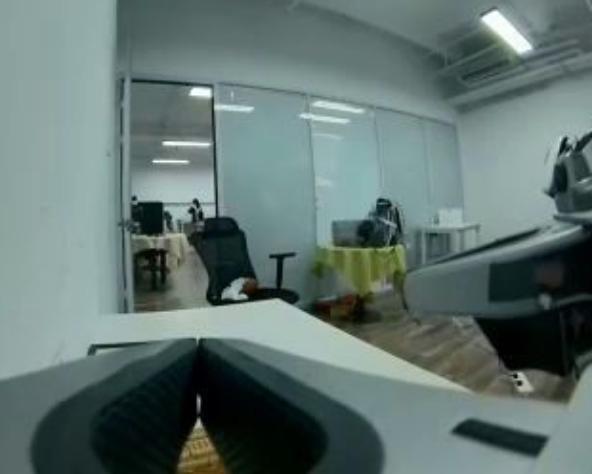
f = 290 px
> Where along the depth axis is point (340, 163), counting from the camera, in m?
3.277 m
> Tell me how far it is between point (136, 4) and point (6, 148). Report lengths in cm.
287.6 cm
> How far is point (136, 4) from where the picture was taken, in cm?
181.2 cm
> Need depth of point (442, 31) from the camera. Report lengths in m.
3.467 m
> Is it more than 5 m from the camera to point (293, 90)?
no
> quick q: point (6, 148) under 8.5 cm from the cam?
no
